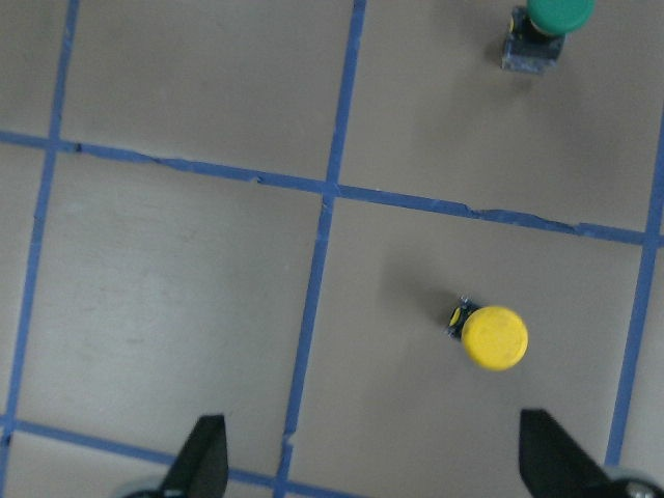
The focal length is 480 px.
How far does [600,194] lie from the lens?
1.149 feet

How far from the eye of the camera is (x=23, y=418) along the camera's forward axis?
0.405 m

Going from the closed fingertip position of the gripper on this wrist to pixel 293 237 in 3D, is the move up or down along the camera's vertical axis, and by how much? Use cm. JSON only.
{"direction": "up", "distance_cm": 6.7}

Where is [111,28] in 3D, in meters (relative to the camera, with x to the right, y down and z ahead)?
(-0.184, -0.182, 0.397)

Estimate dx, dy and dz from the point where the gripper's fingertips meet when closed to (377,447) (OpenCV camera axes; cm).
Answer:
(2.1, 9.5, 21.0)

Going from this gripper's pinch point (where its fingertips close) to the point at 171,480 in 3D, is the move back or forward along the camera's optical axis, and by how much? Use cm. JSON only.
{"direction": "back", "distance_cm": 4.9}

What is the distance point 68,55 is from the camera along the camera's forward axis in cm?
40.1

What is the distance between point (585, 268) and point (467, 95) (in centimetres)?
15.4

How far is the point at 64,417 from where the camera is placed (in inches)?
15.76

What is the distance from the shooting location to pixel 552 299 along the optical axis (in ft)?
1.162

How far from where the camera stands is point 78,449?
1.310ft

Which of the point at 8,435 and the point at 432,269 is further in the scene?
the point at 8,435

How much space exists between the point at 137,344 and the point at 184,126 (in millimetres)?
182

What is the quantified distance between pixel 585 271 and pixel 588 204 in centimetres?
4.8

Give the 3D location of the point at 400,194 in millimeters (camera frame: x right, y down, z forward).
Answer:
(51, -42, 368)

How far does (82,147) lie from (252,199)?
15.2 cm

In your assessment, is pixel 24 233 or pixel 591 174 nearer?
pixel 591 174

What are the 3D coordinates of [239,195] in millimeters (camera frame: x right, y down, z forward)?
(-75, -42, 383)

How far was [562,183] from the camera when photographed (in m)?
0.353

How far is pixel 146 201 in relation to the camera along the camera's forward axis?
0.392 meters

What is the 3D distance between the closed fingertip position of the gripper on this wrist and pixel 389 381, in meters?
0.215

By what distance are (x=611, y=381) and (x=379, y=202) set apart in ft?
0.700

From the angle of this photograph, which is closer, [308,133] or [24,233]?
[308,133]

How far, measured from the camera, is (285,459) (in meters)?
0.378

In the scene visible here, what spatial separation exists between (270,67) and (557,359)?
31.1 centimetres
